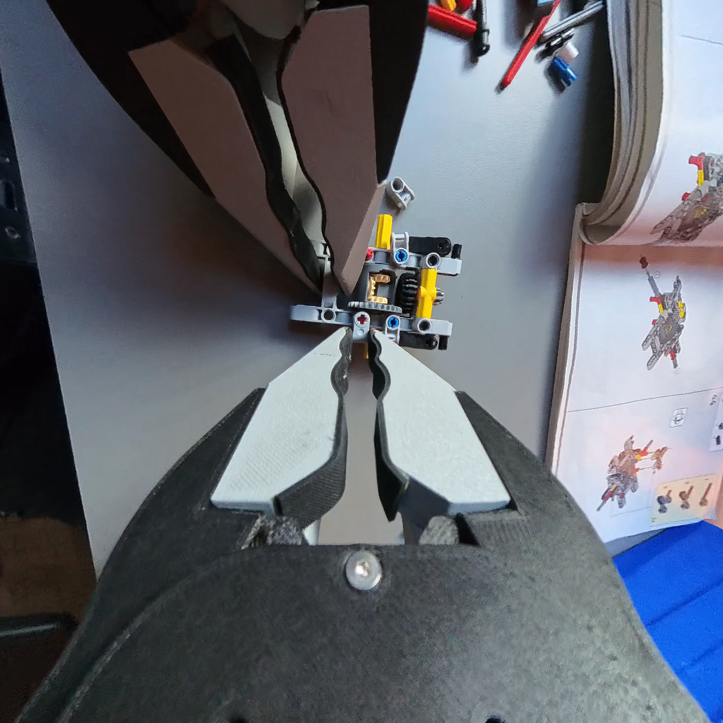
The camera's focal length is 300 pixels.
<question>Find the distance between point (497, 173) and the camera.</question>
<answer>About 175 millimetres.</answer>
<question>Which of these two is further from the camera: point (365, 263), point (374, 55)?</question>
<answer>The farther one is point (365, 263).</answer>
<question>camera to point (241, 461) distance pls</question>
<answer>Depth: 72 millimetres.</answer>
